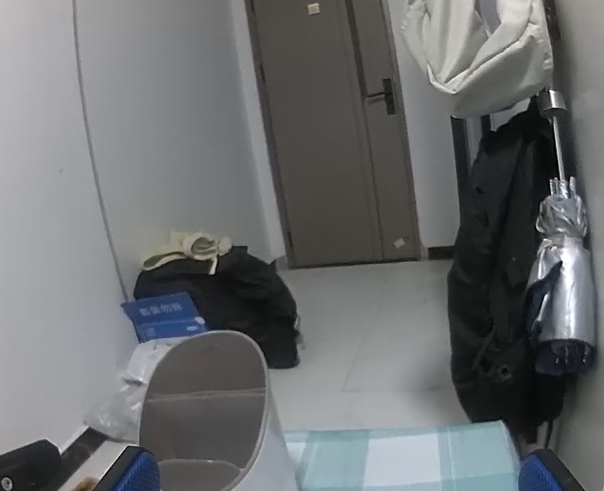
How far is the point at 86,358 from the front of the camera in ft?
4.135

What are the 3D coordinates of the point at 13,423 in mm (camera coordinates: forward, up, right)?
(941, -436, -803)

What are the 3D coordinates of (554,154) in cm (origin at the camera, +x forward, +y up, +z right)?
(47.1, 12.4, 30.3)

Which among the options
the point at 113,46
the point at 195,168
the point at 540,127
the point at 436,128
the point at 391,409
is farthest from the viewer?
the point at 436,128

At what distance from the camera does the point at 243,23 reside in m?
2.528

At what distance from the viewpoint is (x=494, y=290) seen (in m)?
0.513

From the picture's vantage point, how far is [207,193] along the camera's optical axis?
7.059 ft

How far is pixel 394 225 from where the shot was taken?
2.622 m

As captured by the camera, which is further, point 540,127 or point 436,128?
point 436,128

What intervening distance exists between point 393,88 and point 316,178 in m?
0.725

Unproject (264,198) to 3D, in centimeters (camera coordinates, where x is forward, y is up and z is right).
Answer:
(276.9, 29.7, -23.4)

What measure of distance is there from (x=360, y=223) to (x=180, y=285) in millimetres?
1501

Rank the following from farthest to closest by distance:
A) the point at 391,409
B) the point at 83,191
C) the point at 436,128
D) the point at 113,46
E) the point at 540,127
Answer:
the point at 436,128 > the point at 113,46 > the point at 83,191 > the point at 391,409 > the point at 540,127

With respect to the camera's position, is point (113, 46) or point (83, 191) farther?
point (113, 46)

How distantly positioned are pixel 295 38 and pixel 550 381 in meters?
2.512

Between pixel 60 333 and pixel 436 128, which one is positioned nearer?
pixel 60 333

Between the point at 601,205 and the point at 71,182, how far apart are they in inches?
55.51

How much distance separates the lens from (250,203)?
260.2cm

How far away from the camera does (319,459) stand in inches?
16.52

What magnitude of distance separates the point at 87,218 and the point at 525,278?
132.3cm

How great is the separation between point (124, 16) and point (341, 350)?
1634mm

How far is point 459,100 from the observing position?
485mm

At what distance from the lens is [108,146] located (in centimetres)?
148.0
